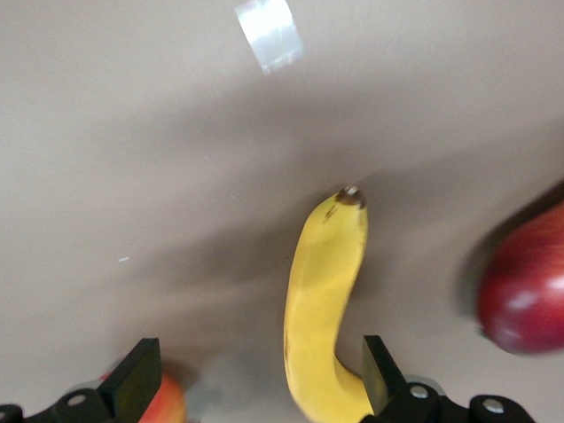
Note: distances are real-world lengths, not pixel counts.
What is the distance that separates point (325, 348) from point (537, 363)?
6.90 inches

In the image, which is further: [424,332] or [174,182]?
[424,332]

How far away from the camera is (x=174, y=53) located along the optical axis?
0.177 m

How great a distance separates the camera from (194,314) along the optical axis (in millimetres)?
242

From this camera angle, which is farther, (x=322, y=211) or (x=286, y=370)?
(x=286, y=370)

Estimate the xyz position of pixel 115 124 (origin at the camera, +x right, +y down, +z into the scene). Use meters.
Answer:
(-0.093, -0.048, 0.192)

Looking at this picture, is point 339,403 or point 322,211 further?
point 339,403

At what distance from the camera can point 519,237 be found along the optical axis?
18.7 centimetres

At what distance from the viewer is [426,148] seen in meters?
0.193

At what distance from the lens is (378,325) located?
0.242 metres

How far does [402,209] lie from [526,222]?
77 millimetres

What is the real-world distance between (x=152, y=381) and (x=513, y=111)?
8.77 inches

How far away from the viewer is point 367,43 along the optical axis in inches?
6.83

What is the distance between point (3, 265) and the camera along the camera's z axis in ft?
0.753

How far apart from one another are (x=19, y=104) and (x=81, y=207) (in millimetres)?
64

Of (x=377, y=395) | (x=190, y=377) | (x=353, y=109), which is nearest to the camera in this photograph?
(x=377, y=395)

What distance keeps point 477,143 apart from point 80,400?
0.703 feet

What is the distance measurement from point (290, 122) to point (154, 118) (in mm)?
75

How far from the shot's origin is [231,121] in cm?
19.0

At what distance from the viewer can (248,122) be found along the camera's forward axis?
0.190 metres

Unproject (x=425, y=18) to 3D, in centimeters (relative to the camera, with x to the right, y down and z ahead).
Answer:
(7.1, -9.5, 16.8)

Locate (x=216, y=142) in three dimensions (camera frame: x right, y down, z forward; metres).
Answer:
(-0.037, -0.039, 0.195)

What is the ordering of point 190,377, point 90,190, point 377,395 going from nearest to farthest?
point 377,395, point 90,190, point 190,377
